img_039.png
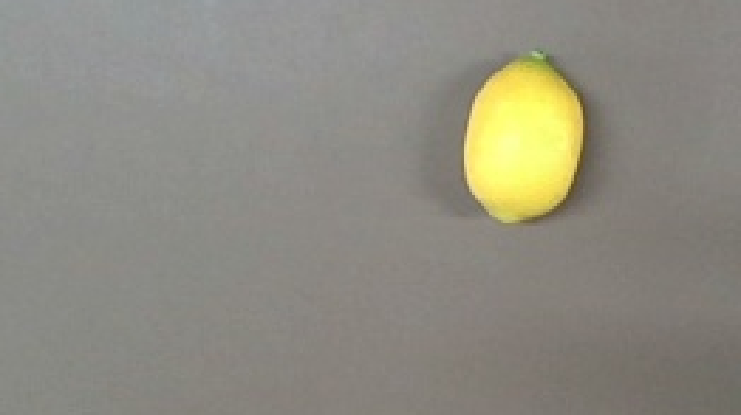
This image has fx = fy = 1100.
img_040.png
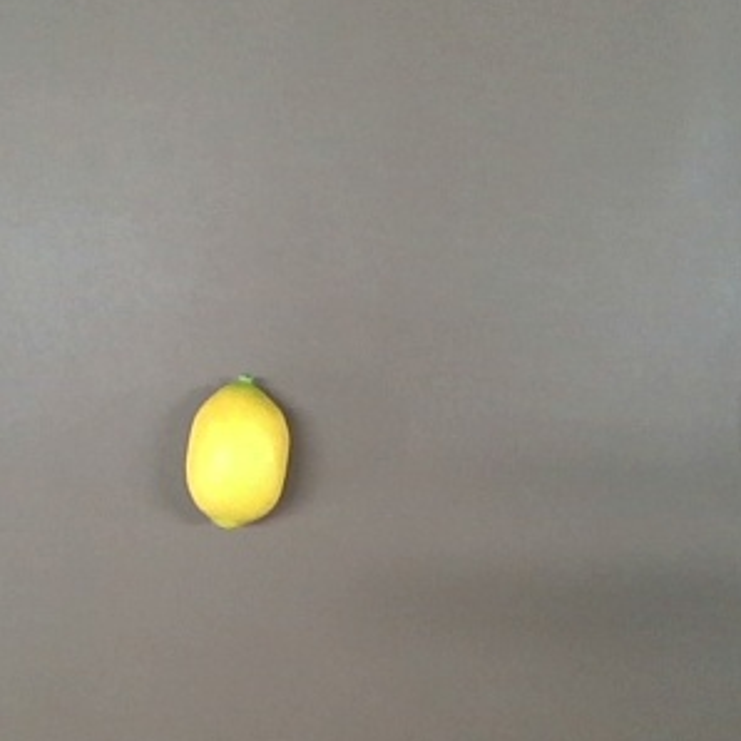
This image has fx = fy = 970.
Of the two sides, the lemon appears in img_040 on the left.
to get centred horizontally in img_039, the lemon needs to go left.
